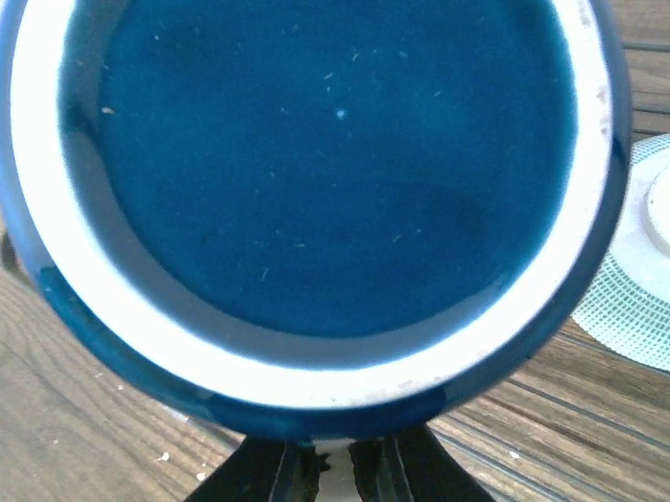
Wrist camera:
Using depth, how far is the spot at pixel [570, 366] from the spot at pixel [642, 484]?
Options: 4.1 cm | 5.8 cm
5.8 cm

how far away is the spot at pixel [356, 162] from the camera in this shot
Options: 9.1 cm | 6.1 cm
6.1 cm

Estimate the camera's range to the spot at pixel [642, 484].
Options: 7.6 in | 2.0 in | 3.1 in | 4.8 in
7.6 in

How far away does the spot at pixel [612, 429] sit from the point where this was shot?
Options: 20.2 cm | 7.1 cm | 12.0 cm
20.2 cm

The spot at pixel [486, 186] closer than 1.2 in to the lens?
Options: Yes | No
No

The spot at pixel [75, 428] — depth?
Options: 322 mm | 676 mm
322 mm

